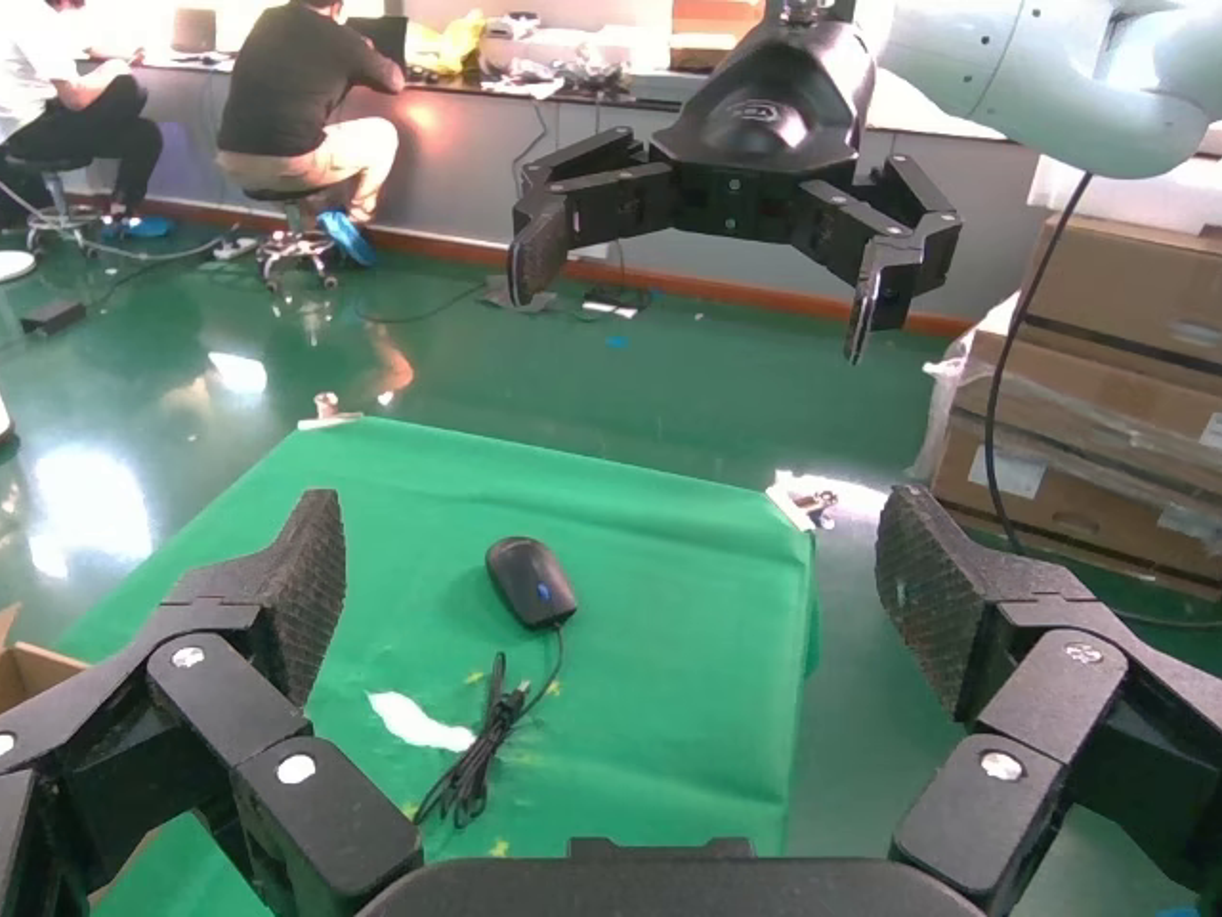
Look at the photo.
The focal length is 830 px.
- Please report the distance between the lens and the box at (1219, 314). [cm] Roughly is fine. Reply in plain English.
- From the lens, the box at (1219, 314) is about 172 centimeters away.
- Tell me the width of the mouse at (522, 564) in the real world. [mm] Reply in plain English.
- The breadth of the mouse at (522, 564) is about 60 millimeters.
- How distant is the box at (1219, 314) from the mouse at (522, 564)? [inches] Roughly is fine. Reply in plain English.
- Straight-line distance, the mouse at (522, 564) to the box at (1219, 314): 69 inches.
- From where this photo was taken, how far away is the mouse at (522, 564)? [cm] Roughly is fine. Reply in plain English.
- Looking through the camera, the mouse at (522, 564) is about 74 centimeters away.
